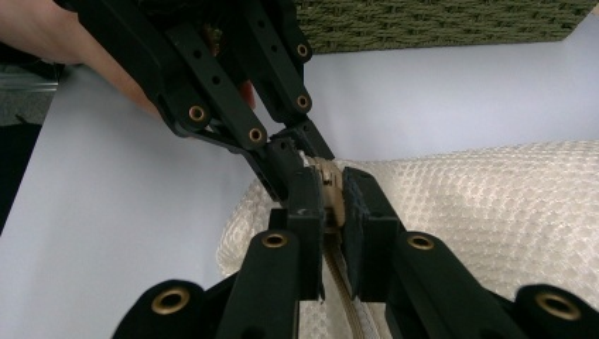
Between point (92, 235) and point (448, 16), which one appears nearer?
point (92, 235)

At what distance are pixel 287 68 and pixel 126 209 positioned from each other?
12.1cm

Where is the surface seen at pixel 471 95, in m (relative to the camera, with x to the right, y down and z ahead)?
(0.134, -0.058, 0.239)

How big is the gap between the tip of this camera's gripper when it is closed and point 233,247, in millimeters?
50

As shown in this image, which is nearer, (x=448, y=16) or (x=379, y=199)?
(x=379, y=199)

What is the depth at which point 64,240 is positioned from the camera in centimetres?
16.0

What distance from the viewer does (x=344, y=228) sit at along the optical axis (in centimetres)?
9.3

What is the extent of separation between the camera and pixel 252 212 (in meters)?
0.138

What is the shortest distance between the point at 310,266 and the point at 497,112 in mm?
224

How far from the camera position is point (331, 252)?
0.095 m

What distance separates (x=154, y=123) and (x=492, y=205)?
19.9 cm

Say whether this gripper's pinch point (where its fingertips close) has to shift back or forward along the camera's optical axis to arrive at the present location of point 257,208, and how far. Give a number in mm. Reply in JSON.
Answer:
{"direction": "forward", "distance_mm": 26}

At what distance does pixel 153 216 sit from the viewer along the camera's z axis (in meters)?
0.170

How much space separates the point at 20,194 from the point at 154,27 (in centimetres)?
15.0

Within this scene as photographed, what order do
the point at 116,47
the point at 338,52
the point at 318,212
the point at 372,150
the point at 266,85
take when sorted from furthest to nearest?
1. the point at 338,52
2. the point at 372,150
3. the point at 266,85
4. the point at 116,47
5. the point at 318,212

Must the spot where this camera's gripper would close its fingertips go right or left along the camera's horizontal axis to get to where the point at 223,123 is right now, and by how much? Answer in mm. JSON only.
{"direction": "left", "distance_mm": 36}

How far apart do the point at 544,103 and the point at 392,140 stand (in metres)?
0.136

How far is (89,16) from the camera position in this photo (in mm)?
96

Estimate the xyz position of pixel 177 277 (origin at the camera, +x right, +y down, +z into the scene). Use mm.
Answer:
(-61, 54, 154)

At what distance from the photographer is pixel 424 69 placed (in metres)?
0.251

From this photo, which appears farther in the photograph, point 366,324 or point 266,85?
point 266,85

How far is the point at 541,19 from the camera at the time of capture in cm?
26.0

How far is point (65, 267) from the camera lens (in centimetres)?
15.3

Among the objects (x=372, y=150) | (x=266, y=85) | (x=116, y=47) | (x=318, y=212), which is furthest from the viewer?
(x=372, y=150)

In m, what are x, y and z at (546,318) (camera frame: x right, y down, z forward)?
(0.040, 0.024, 0.050)

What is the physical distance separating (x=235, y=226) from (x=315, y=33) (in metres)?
0.167

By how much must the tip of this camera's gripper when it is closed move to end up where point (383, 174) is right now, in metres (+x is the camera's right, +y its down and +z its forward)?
(0.031, -0.004, 0.034)
